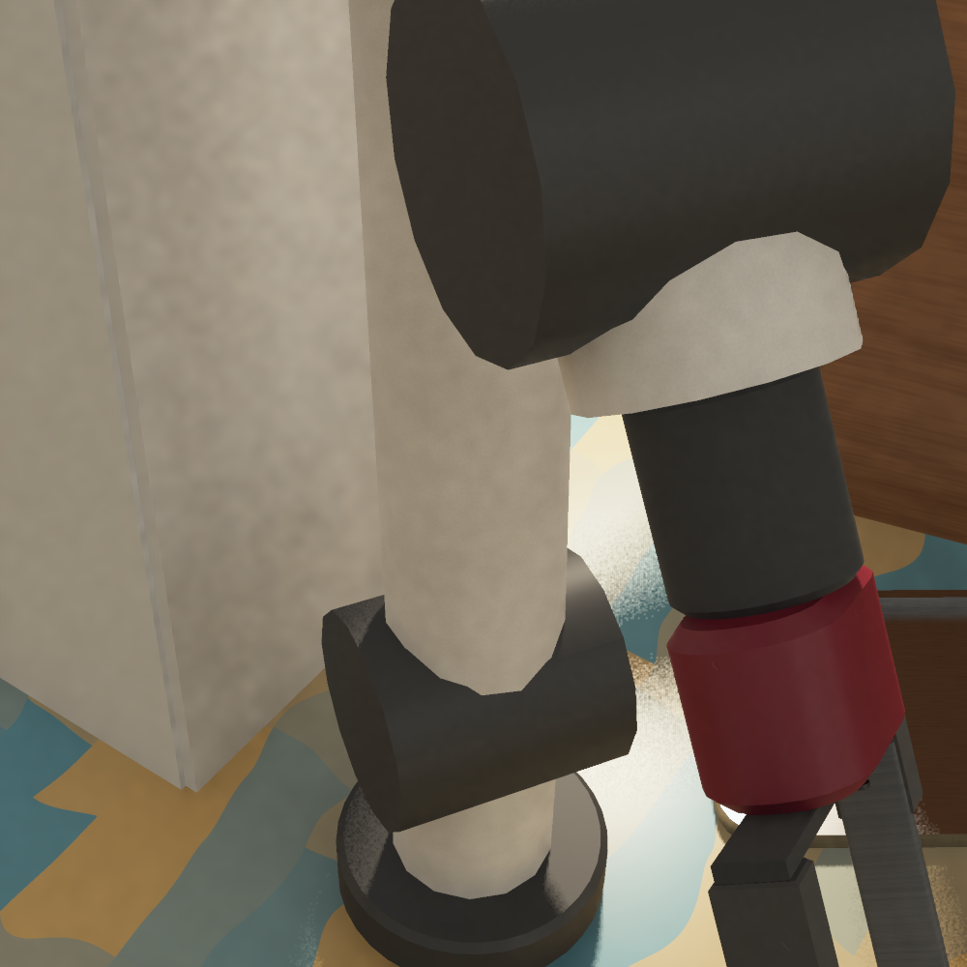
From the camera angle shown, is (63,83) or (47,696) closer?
(63,83)

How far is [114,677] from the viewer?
904 millimetres

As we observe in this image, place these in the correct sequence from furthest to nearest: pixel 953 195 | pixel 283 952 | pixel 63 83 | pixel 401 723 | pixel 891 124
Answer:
pixel 953 195 → pixel 283 952 → pixel 401 723 → pixel 63 83 → pixel 891 124

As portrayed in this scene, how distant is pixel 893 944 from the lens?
1.775ft

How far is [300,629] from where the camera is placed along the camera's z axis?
3.139 ft

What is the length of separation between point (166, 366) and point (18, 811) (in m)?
0.304

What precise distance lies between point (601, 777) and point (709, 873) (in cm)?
8.3

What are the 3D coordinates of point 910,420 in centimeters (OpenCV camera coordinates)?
(26.3, -3.9, 104.5)

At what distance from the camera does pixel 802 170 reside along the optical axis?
1.381ft

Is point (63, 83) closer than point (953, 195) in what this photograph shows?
Yes

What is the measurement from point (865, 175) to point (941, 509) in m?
0.685

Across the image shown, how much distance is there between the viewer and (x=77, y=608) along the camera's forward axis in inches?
34.80

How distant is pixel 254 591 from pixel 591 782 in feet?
0.707

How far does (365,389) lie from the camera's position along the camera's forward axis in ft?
2.988

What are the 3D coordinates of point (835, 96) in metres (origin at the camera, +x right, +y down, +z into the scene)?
(0.087, -0.095, 0.418)

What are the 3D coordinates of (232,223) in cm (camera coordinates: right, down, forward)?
(-11.1, -11.5, 75.4)

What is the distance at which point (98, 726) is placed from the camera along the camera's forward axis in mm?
950

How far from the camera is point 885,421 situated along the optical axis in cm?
105.2

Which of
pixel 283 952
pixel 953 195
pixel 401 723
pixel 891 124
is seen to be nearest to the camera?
pixel 891 124

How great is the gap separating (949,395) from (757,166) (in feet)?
2.114

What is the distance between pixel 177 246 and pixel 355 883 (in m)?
0.332

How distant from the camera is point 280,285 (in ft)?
2.641
